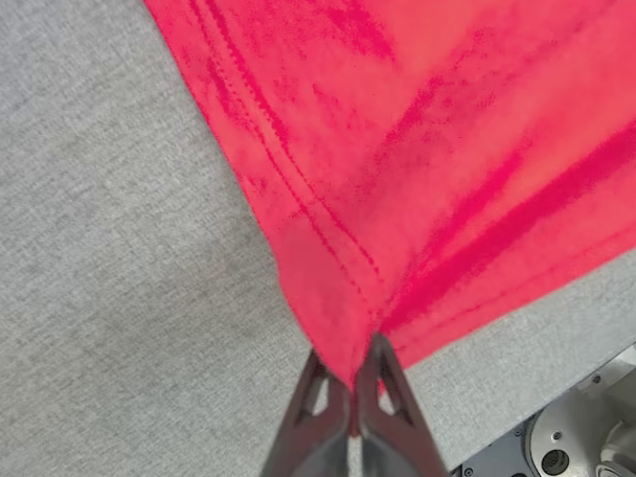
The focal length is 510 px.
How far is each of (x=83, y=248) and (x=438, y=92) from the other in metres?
0.12

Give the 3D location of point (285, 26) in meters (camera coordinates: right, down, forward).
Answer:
(-0.009, -0.061, 0.157)

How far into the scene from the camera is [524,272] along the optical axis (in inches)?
6.76

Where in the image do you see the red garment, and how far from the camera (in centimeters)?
(534, 68), 16.4 centimeters

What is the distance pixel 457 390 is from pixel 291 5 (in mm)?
143

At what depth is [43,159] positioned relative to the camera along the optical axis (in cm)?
15.8

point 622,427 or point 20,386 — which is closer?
point 20,386

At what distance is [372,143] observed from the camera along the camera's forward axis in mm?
162

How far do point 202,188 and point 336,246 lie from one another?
0.151 ft

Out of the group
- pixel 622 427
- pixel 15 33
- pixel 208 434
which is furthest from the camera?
pixel 622 427

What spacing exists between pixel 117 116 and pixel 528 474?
0.40 m

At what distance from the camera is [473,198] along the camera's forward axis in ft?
0.54

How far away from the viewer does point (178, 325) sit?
171 millimetres

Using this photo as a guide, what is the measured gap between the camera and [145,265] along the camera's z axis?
166mm

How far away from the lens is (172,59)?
6.38 inches

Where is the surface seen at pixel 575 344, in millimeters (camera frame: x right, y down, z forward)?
(106, 43, 199)

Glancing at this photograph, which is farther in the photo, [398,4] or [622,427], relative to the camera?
[622,427]

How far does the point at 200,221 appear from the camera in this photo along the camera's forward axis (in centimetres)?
16.8
